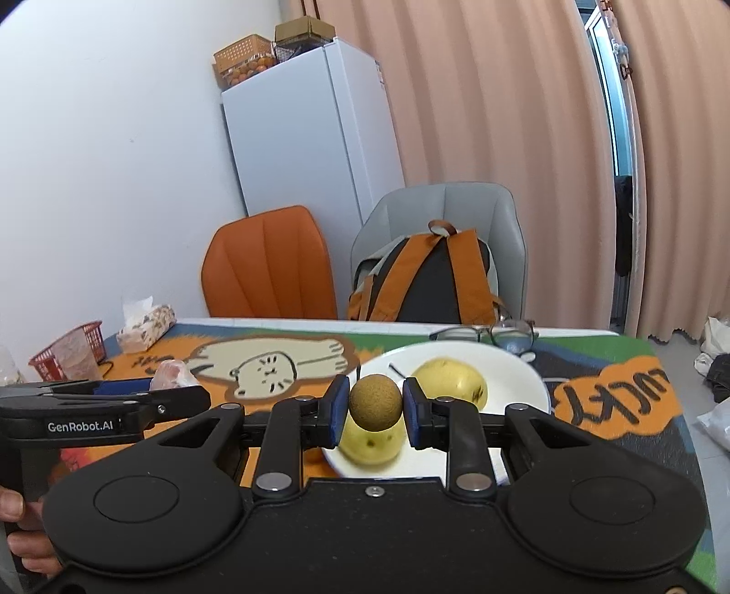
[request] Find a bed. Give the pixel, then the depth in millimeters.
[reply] I don't see the bed anywhere in the frame.
[request] Is it more than 200 mm from the camera to the plate? True or false?
[reply] True.
[request] How much distance separates the camera from the small brown fruit? Report lengths in millimeters. Use a full sentence.
[reply] Seen from the camera, the small brown fruit lies at a depth of 124 mm.
[request] Give me the depth of the point at (x=357, y=146). Report lengths in millimeters. Tell me briefly.
[reply] The point at (x=357, y=146) sits 1025 mm from the camera.
